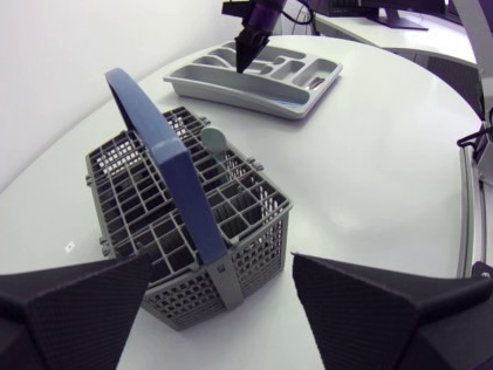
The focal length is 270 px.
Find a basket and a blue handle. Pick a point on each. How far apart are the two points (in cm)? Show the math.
Basket: pixel (193, 211), depth ~ 15.1 cm
Blue handle: pixel (144, 118), depth ~ 14.4 cm
Difference in the image plane ~ 6.0 cm
Depth difference = 15.1 - 14.4 = 0.7 cm
Distance = sqrt(difference in the image plane**2 + depth difference**2) = sqrt(6.0**2 + 0.7**2) = 6.0 cm
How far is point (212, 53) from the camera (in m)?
0.68
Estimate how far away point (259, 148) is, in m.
0.44
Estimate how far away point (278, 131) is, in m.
0.46
